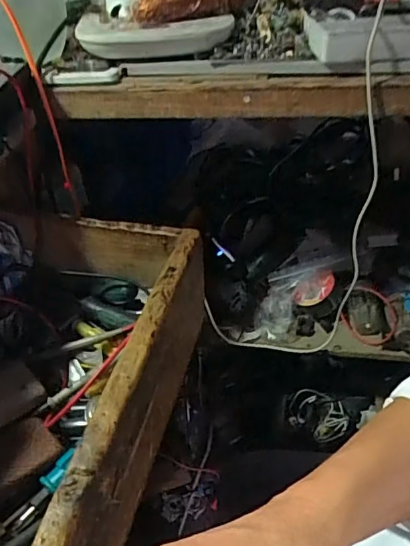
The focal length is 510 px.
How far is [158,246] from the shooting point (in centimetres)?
50.8

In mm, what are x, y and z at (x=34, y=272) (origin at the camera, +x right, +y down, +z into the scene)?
(-184, 0, 545)

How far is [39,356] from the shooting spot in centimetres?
50.7

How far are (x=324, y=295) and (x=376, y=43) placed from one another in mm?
379

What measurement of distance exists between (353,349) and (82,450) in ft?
1.78

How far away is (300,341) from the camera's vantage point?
790 millimetres

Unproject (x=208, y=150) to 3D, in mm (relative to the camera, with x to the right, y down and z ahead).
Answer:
(5, -214, 928)

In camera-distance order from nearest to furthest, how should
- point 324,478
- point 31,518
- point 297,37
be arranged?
point 324,478 < point 31,518 < point 297,37

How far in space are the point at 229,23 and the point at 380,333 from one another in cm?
46.6

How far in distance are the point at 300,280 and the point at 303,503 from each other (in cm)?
54.7

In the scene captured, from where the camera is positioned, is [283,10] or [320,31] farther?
[283,10]

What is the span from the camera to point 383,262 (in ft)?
2.63

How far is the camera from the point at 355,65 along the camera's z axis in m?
0.51

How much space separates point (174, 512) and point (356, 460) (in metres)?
0.81

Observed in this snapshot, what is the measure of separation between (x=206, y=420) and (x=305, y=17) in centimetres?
70.1

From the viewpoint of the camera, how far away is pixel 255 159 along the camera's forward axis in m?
0.95

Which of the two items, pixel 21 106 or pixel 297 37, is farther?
pixel 297 37

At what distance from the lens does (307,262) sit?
32.03 inches

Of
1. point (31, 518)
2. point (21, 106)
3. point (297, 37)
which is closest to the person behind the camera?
point (31, 518)

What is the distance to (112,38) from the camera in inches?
21.32

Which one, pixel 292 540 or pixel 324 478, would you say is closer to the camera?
pixel 292 540

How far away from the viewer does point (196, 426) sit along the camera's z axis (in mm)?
986

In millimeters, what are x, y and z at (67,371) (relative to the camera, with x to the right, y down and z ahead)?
(-137, 99, 501)
